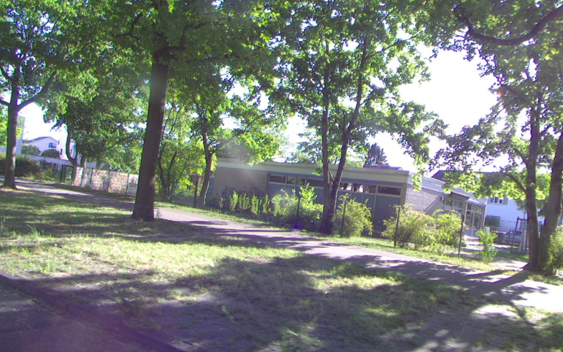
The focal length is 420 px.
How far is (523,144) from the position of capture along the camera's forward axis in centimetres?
1453

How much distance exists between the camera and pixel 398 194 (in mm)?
26547

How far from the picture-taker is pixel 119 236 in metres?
10.9

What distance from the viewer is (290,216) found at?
786 inches

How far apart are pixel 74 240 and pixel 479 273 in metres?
10.1

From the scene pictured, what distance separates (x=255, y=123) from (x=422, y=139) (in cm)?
1015

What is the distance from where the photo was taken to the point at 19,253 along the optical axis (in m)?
7.44

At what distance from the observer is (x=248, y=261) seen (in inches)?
360

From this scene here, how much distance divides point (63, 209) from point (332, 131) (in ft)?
37.9

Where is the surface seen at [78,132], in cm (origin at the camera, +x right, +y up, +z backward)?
(-1382, 281, -3090)

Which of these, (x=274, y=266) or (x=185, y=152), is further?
(x=185, y=152)

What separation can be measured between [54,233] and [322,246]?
7.34 meters

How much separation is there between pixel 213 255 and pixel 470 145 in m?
10.5

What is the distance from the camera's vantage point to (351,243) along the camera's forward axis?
15.0m

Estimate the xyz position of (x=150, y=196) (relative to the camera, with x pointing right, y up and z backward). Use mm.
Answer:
(-3890, -626, -13116)

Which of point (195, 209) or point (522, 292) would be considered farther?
point (195, 209)

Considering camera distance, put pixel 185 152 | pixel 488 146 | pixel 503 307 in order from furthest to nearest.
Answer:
1. pixel 185 152
2. pixel 488 146
3. pixel 503 307

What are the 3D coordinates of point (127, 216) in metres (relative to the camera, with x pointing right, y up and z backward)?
(-5.48, -1.43, -15.68)

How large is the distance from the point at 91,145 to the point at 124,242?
23.5m

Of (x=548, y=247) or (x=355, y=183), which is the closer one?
(x=548, y=247)

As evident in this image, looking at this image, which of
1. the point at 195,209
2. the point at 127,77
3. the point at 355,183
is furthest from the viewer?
the point at 355,183

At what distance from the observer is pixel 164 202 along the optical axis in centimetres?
2672

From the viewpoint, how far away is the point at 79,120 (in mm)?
32019
